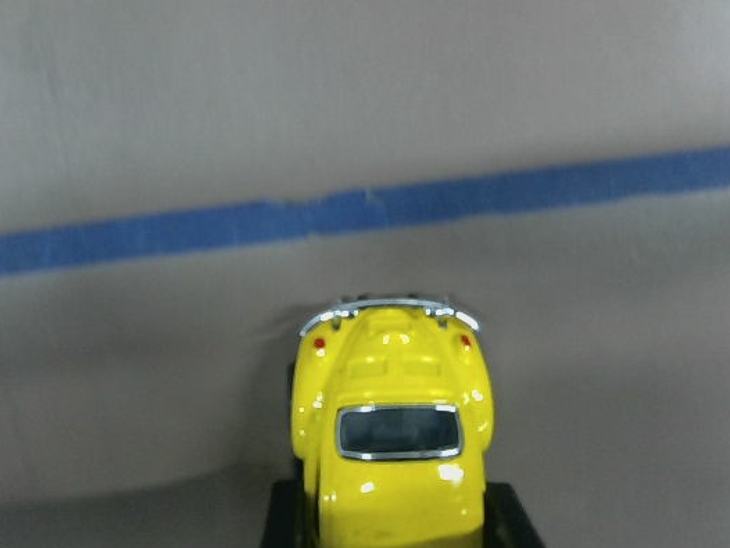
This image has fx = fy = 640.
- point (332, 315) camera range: 15.0 cm
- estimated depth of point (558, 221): 15.9 cm
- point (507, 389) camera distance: 16.7 cm
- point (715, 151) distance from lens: 15.8 cm
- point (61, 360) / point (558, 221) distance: 12.7 cm
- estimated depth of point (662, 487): 17.5 cm
